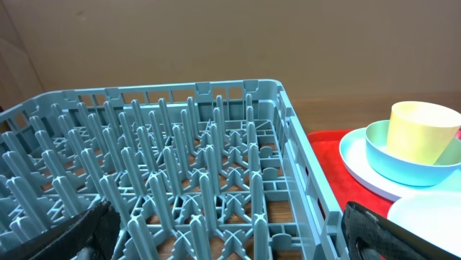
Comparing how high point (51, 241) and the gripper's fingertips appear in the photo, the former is lower.
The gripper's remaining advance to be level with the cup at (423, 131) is 19.2 cm.
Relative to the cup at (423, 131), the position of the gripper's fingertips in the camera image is lower.
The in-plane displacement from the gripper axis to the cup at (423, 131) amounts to 24.4 cm right and 5.7 cm down.
